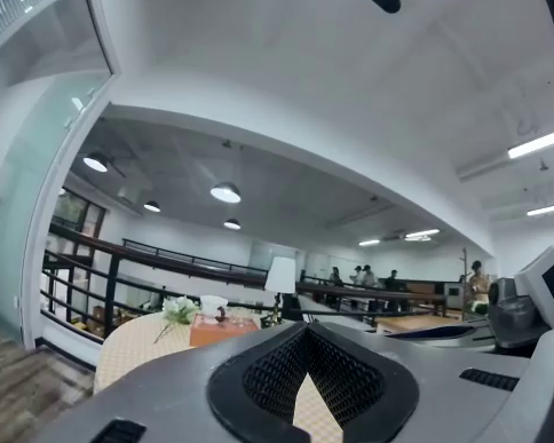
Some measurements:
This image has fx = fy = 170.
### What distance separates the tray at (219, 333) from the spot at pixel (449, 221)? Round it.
334 cm

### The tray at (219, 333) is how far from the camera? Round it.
51 cm

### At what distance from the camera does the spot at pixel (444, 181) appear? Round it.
227 cm

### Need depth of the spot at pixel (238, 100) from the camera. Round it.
150 cm

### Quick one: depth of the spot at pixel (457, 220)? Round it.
211 cm

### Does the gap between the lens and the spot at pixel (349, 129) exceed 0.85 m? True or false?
true

